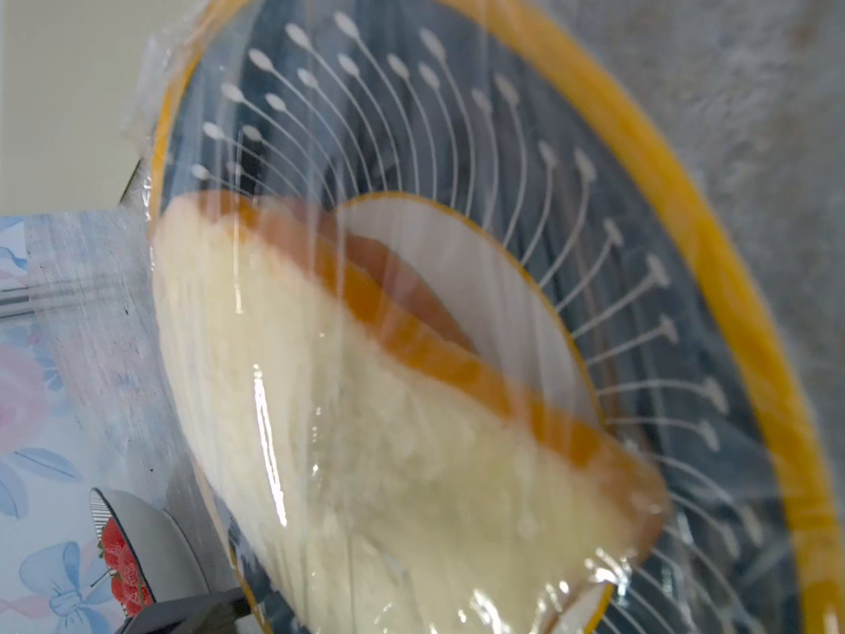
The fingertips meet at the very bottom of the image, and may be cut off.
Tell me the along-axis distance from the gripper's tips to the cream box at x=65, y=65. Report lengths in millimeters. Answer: around 127 mm
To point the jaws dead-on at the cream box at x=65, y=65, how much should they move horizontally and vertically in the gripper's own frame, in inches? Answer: left: 5.7 in, up: 3.9 in
